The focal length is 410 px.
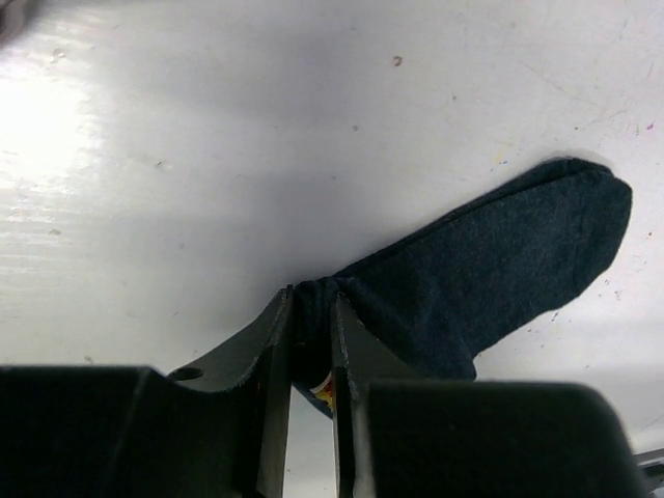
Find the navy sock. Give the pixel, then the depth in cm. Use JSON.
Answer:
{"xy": [498, 265], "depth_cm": 17.5}

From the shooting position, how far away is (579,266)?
0.193m

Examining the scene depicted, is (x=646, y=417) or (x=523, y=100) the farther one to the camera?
(x=646, y=417)

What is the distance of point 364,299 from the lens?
15.8 cm

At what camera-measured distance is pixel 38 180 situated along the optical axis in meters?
0.107

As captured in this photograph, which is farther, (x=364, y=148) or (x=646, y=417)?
(x=646, y=417)

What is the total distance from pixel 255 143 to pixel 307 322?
65 millimetres

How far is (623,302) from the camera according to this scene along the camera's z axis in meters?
0.235

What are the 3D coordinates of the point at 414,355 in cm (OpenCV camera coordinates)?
(3.7, 4.5, 17.7)

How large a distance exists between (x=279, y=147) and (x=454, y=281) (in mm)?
95

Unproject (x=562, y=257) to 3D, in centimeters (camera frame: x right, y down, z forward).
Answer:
(10.8, 0.3, 18.7)

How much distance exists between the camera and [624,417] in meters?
0.335

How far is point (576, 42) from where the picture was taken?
5.33 inches

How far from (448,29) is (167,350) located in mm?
144

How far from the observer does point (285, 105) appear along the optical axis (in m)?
0.117

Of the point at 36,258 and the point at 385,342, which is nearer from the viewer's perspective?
the point at 36,258

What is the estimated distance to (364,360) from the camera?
3.30 inches

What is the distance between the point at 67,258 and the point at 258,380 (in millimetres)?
83
